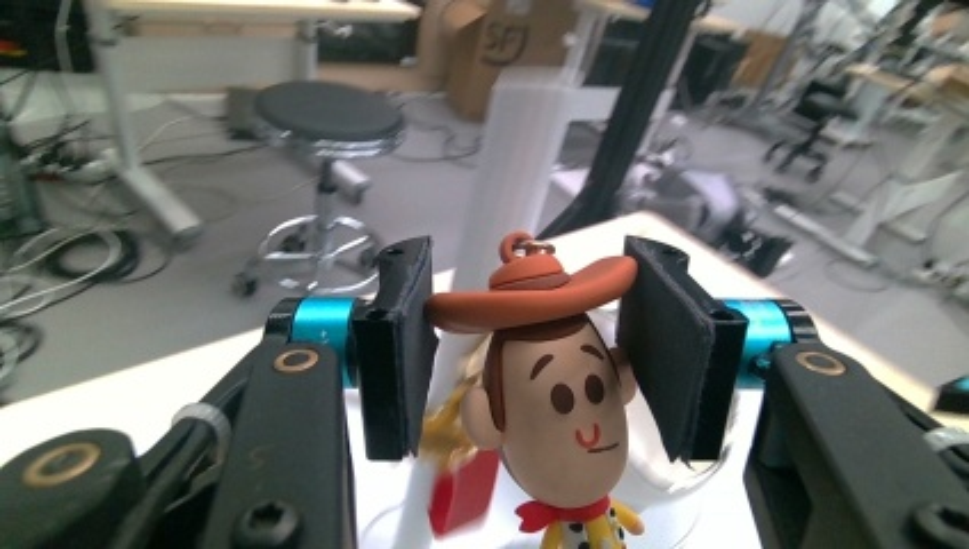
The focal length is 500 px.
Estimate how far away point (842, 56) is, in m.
3.332
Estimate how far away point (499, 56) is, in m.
2.286
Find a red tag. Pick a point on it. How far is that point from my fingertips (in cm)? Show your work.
Where the fingertips would meet: at (529, 302), depth: about 11.2 cm
Red tag: at (465, 486), depth: about 17.0 cm
Forward = object depth - fingertip depth = 17.0 - 11.2 = 5.8 cm
Right of the fingertips: about -1.7 cm
Down from the fingertips: about 6.7 cm
Distance = sqrt(forward^2 + right^2 + down^2) = sqrt(5.8^2 + (-1.7)^2 + 6.7^2) = 9.0 cm
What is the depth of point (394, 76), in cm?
250.2
